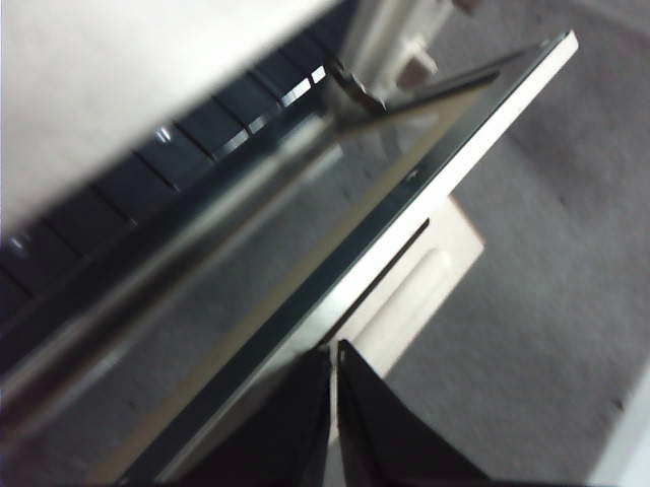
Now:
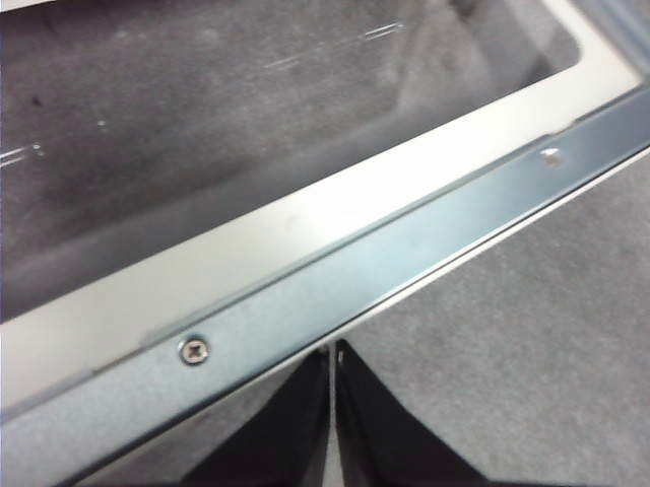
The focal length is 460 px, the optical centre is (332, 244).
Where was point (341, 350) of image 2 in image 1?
on the gripper
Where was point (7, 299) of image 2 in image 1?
out of view
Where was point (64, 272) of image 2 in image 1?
out of view
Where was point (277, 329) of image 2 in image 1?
out of view
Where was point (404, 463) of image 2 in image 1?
on the gripper
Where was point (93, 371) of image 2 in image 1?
out of view
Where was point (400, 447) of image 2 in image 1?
on the gripper
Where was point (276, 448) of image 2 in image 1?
on the gripper
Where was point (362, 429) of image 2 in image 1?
on the gripper
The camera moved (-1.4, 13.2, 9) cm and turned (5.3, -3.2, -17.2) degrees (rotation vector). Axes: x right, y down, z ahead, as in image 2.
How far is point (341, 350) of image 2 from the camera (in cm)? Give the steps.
Match in image 1: it moves with the camera, so can't triangulate
Depth ~ 11.2 cm
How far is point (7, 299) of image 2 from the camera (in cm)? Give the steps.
Match in image 1: out of view, so can't triangulate
Depth ~ 14.3 cm
